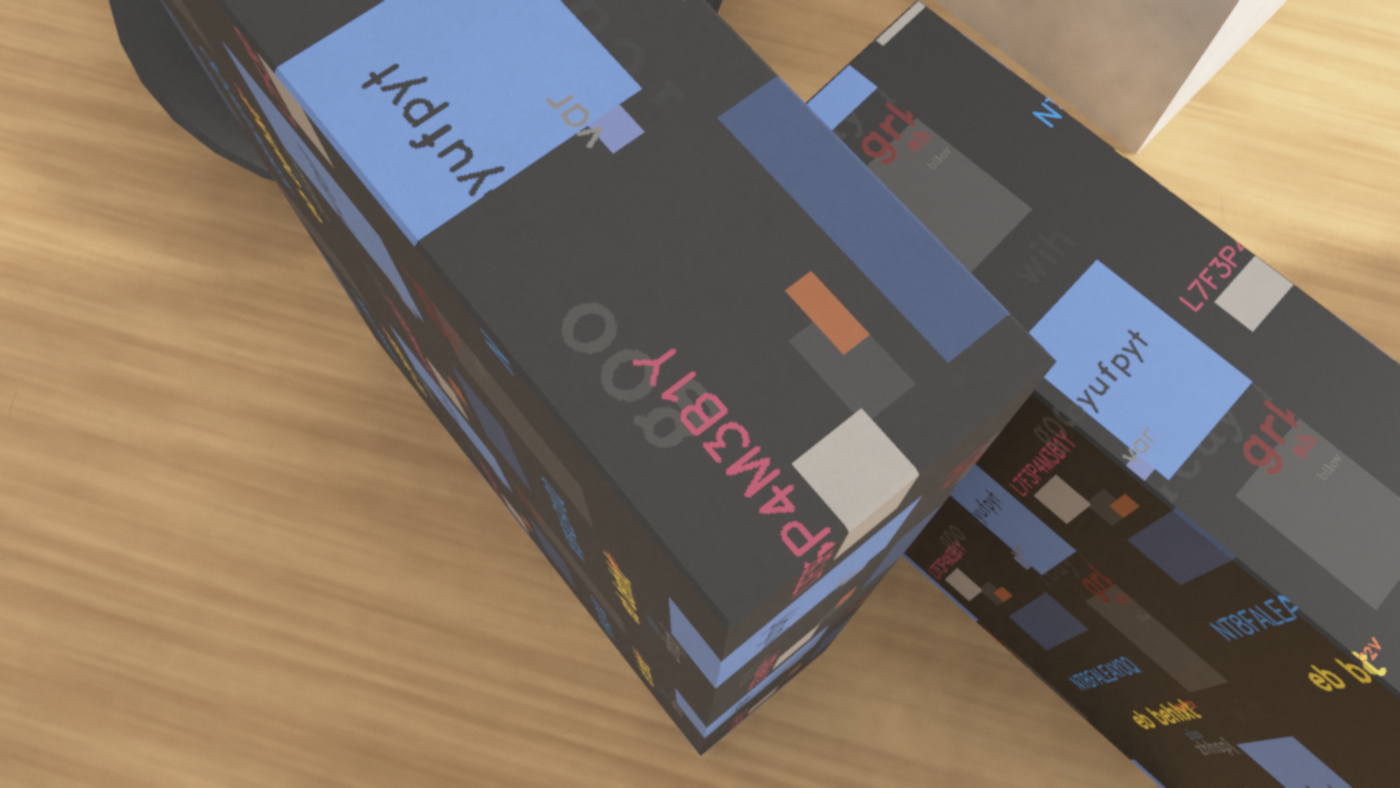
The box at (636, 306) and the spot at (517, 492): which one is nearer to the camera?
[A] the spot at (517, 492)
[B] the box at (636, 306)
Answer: B
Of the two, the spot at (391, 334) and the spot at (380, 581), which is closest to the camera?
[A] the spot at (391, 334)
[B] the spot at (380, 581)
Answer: A
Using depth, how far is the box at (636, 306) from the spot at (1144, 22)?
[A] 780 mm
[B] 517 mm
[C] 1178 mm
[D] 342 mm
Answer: D
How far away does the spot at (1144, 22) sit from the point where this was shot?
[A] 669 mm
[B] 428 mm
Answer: B
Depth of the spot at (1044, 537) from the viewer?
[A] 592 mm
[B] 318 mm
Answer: B
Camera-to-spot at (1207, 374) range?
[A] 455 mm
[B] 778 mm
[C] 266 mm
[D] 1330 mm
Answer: C
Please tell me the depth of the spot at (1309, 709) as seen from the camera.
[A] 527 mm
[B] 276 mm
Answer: B
